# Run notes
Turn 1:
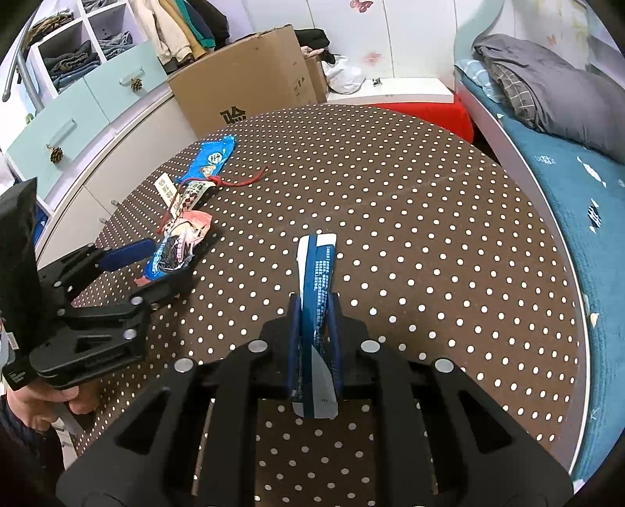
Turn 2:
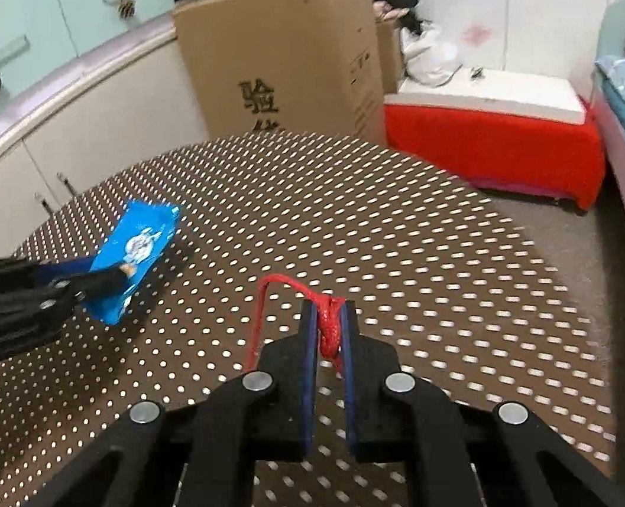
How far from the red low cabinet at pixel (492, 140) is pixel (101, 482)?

122.8 centimetres.

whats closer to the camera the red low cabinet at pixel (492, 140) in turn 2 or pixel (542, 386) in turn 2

Pixel (542, 386) in turn 2.

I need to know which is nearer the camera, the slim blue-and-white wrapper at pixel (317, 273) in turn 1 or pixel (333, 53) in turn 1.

The slim blue-and-white wrapper at pixel (317, 273) in turn 1.

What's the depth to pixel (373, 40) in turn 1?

95.7 centimetres.

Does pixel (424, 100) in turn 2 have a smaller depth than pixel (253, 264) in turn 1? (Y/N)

N.

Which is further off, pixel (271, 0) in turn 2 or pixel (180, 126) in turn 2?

Pixel (180, 126) in turn 2.

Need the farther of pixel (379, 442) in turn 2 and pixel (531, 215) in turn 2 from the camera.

Pixel (531, 215) in turn 2.

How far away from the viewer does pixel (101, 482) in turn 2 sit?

5.3 centimetres.

